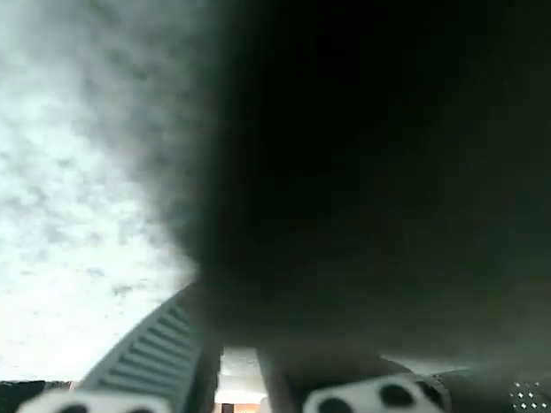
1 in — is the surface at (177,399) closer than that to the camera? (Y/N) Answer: N
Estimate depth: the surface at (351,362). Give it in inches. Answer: about 3.6 in
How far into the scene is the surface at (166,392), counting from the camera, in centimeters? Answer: about 7.9 cm
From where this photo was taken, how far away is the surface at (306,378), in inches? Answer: about 3.4 in
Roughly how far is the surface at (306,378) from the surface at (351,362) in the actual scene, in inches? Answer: about 0.4 in
